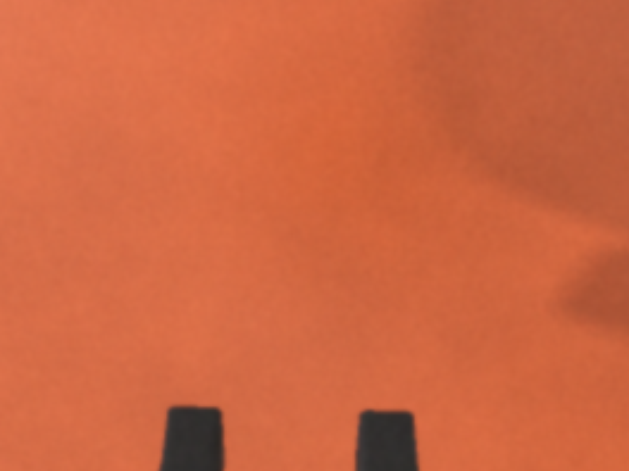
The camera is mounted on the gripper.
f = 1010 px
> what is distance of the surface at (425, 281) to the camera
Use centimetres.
about 18.7 centimetres
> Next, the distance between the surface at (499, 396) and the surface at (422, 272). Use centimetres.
about 3.0 centimetres
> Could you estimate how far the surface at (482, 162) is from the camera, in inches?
about 6.9 inches
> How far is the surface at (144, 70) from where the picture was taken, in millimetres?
about 172 millimetres
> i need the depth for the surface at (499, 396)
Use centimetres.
about 19.6 centimetres
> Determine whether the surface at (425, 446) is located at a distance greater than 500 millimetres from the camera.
no
